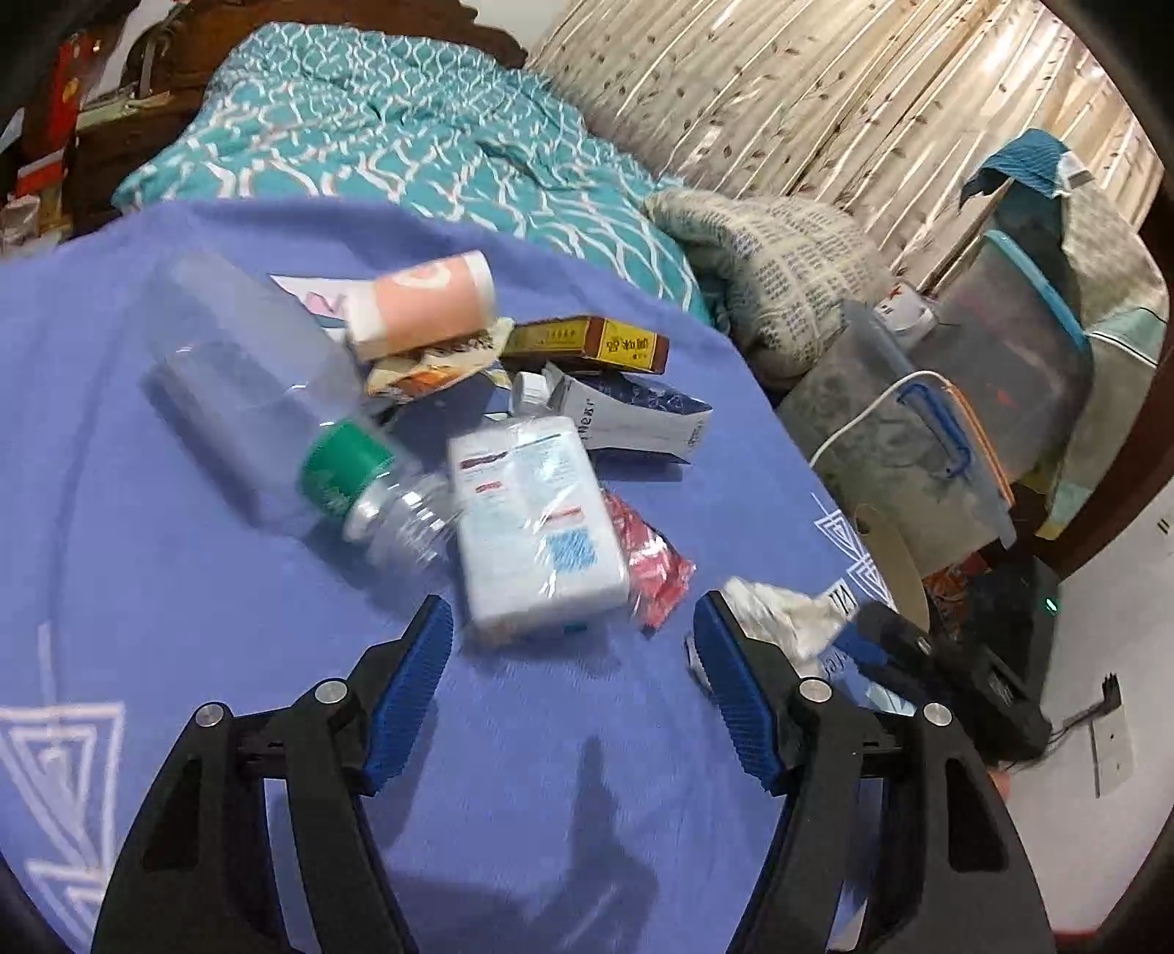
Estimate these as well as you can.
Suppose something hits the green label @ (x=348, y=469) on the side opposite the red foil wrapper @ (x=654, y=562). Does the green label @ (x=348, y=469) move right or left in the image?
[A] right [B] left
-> [A] right
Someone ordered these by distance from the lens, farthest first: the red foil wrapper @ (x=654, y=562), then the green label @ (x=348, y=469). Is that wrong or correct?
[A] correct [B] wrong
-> [A] correct
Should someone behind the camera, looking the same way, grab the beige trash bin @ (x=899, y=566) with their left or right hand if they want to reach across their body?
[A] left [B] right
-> [A] left
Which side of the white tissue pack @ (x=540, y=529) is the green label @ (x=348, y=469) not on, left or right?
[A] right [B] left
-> [A] right
